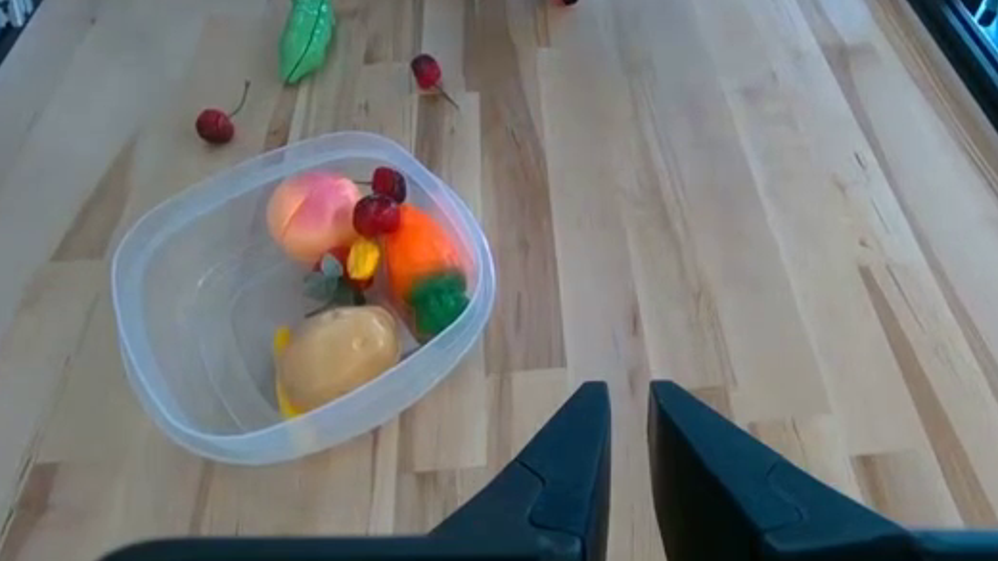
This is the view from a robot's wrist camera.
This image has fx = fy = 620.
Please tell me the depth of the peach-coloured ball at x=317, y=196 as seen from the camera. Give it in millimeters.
Approx. 334 millimeters
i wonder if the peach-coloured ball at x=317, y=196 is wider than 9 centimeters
No
